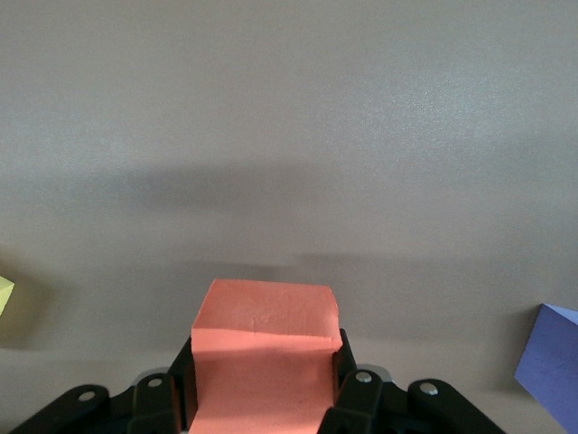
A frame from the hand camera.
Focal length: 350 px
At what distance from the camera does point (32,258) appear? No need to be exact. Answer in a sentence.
The camera depth at point (32,258) is 25 centimeters.
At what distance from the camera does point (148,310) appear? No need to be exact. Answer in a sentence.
The camera depth at point (148,310) is 26 centimeters.
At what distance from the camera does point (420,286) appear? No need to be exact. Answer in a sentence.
The camera depth at point (420,286) is 24 centimeters.
